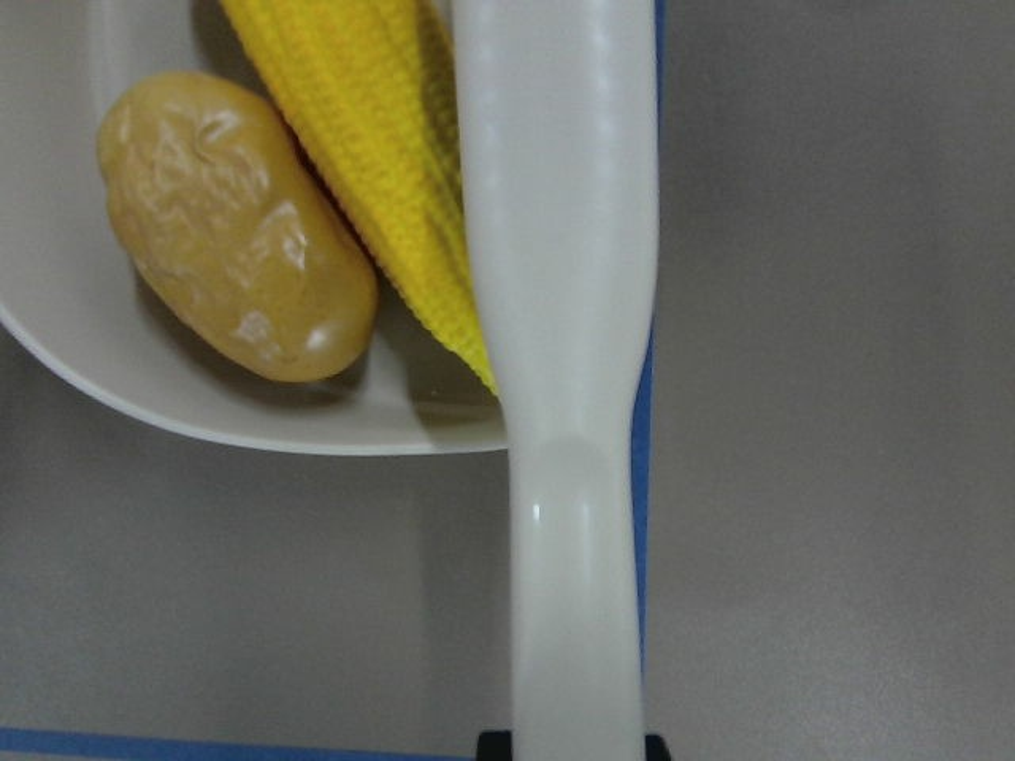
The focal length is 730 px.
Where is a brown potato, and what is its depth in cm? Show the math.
Position in the image: (224, 222)
Endpoints: (138, 82), (324, 376)
Apparent span = sqrt((324 - 138)**2 + (376 - 82)**2) = 348 px
Actual span ~ 9.1 cm
Depth = focal length * actual span / apparent span = 730 * 9.1 / 348 = 19.1 cm
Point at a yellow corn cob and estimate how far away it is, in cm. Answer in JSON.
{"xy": [357, 72], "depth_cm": 18.5}
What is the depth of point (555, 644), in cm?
13.0
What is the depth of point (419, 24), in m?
0.182
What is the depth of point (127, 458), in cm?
26.3
